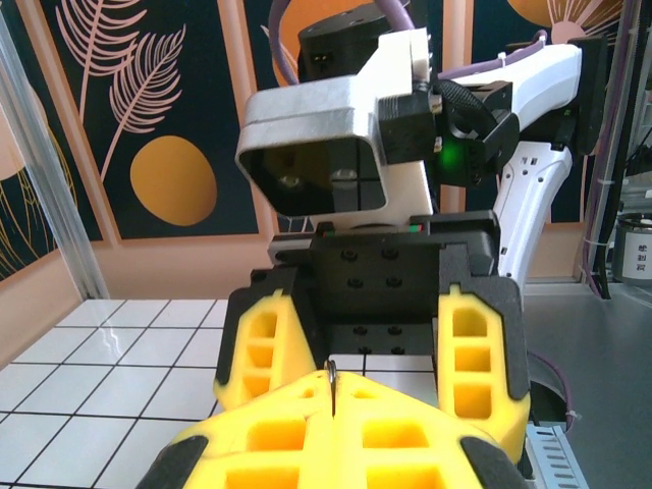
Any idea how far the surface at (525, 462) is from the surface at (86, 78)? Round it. About 88 cm.
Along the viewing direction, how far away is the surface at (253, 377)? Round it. About 14 cm.
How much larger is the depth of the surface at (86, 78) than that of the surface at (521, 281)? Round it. About 29 cm.
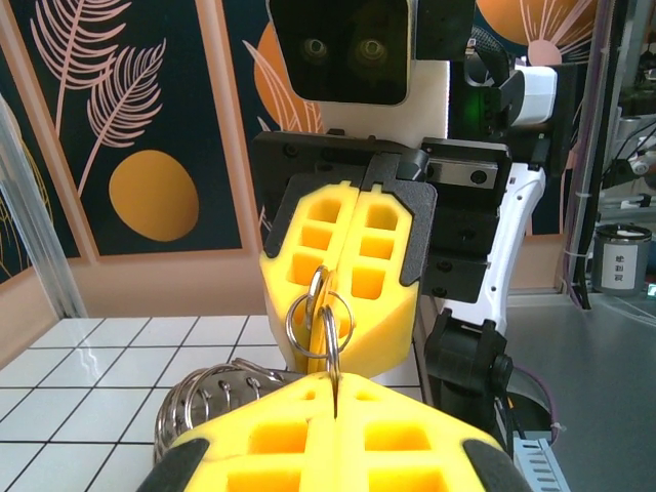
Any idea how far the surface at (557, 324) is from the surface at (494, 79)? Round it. About 55 cm.
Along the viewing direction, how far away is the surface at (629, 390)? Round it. About 53 cm.
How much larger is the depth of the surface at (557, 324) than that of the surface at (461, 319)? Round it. About 22 cm.
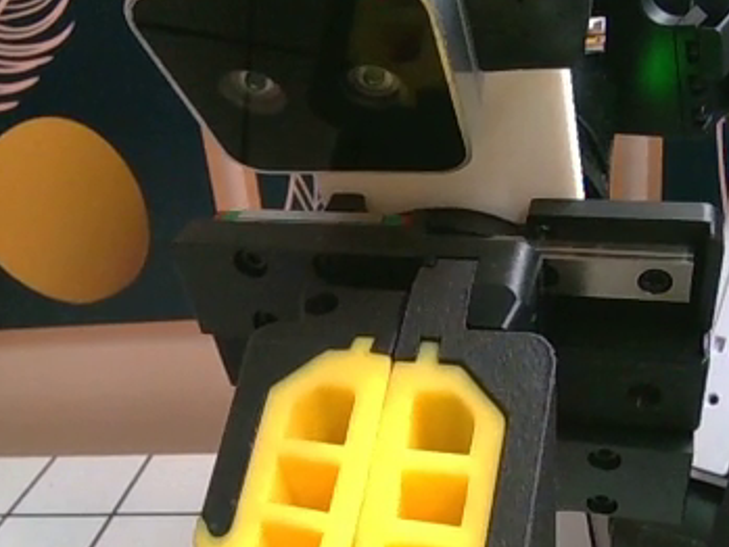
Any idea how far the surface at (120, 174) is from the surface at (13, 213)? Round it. About 12 cm.
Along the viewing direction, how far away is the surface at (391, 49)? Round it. About 11 cm.
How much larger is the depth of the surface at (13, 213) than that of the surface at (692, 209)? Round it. About 65 cm.
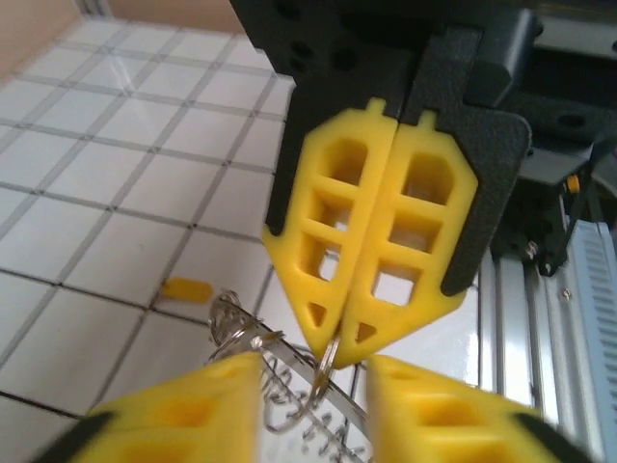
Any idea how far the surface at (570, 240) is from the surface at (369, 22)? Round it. About 38 cm.
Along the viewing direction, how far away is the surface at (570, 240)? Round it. About 37 cm.
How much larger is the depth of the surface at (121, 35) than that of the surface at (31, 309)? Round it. About 30 cm.
